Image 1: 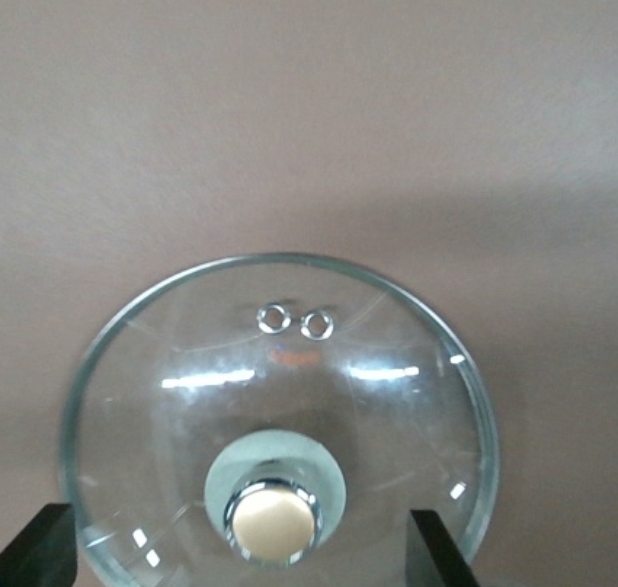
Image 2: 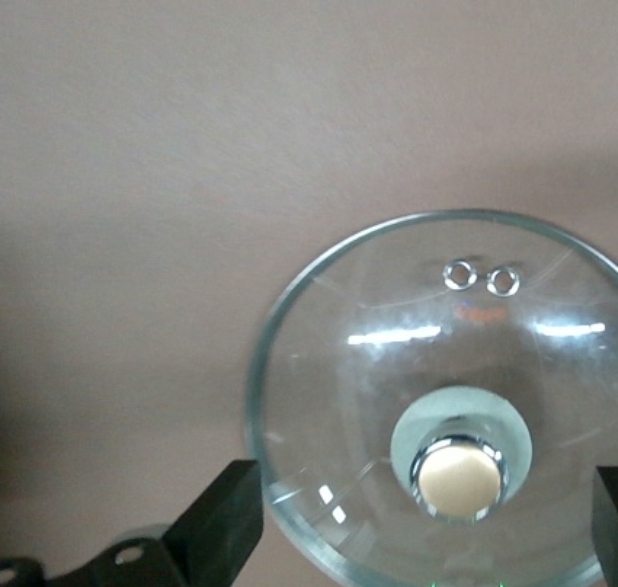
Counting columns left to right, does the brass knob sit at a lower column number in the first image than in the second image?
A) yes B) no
A
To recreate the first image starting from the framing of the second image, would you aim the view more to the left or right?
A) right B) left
A
